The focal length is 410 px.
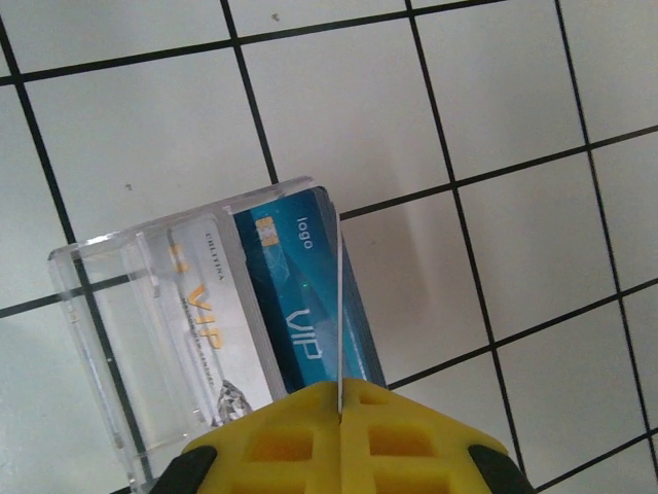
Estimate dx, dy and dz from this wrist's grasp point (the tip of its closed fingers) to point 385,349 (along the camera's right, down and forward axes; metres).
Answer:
(0.029, 0.020, 0.134)

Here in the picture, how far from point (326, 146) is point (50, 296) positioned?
0.498 ft

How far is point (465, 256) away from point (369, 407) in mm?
180

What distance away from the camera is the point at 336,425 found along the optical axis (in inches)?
2.69

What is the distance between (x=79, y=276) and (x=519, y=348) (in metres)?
0.246

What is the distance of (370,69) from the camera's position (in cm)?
22.1

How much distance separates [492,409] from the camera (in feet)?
0.803

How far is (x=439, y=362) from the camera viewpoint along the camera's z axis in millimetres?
235

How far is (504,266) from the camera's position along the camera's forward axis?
244 millimetres

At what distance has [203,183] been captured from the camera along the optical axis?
201 millimetres

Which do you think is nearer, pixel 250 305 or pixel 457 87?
pixel 250 305

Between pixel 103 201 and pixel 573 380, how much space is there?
11.50 inches

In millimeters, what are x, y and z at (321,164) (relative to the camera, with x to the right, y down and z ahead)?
(-4, -46, 216)

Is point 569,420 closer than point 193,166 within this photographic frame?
No

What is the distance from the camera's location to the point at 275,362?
153mm

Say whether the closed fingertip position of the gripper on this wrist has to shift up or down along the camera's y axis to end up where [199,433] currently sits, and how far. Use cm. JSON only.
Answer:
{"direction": "down", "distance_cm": 5.4}

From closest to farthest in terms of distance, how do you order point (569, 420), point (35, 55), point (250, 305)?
point (250, 305), point (35, 55), point (569, 420)

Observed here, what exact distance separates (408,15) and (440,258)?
13.8cm

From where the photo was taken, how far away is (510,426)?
248mm

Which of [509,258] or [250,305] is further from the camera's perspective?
[509,258]

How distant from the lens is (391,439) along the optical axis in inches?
2.80

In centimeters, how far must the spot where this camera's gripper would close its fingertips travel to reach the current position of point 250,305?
6.7

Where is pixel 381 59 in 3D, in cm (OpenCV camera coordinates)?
(2.9, -10.6, 22.2)

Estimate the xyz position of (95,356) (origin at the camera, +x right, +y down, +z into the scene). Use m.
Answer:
(-0.110, 0.050, 0.190)

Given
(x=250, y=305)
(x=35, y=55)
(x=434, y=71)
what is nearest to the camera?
(x=250, y=305)

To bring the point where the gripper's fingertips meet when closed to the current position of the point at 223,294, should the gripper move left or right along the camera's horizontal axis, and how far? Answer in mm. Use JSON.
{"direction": "left", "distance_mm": 41}

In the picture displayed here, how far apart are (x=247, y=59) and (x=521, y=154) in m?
0.168
